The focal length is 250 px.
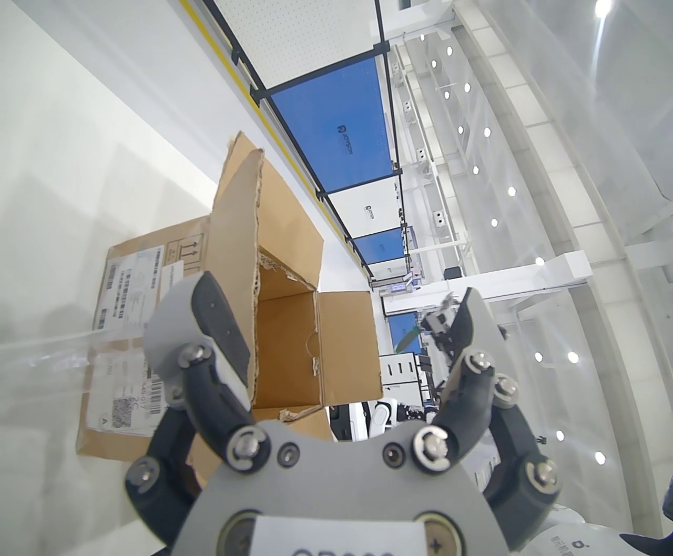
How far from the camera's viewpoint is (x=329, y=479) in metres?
0.057

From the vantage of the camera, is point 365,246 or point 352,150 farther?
point 365,246

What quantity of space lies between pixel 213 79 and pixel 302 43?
27.98 inches

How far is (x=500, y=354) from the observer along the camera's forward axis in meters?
0.084

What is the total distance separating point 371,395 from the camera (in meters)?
0.509

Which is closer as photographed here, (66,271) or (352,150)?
(66,271)

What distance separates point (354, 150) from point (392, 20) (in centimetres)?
550.8

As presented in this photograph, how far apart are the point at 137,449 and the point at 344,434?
7.702 ft

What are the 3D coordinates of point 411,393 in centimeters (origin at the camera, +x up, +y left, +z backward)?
(-141.6, -83.7, -306.9)

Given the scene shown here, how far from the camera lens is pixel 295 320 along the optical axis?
546 mm

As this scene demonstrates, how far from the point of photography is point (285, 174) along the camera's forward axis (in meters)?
2.526

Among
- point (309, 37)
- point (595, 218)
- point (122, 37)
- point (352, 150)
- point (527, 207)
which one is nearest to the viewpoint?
point (122, 37)

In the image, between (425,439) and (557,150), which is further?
(557,150)

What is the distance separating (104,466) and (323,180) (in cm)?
324.0

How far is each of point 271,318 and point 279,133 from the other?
252.3 cm

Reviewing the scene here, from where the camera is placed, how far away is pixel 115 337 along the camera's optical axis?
0.263 meters

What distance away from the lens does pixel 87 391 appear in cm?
25.3

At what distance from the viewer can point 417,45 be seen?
6.879 meters

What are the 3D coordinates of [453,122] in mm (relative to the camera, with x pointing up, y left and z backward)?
(4442, -3130, -7010)

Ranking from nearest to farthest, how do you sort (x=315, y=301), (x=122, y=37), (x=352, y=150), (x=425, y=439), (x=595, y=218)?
(x=425, y=439), (x=315, y=301), (x=122, y=37), (x=352, y=150), (x=595, y=218)

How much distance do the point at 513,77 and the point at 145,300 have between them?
26.540 ft

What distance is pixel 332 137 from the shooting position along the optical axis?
8.410 ft

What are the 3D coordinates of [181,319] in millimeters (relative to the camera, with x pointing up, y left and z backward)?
(-13, 52, -79)
